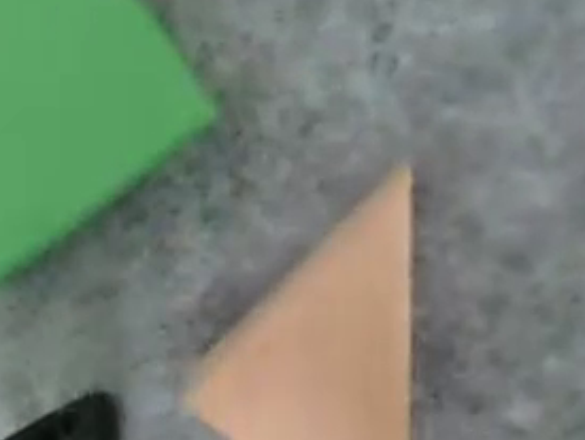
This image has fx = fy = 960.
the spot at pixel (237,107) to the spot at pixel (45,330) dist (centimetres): 4
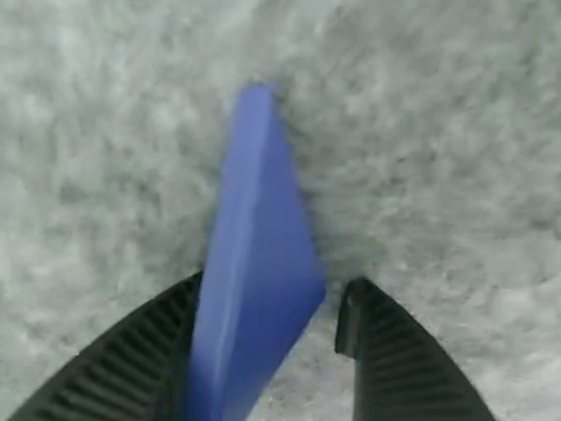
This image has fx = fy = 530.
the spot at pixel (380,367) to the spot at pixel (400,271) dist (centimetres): 3
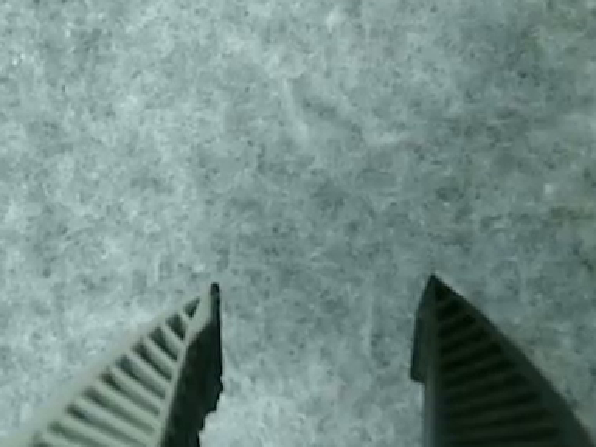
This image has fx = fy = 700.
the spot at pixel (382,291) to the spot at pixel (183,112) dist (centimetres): 5
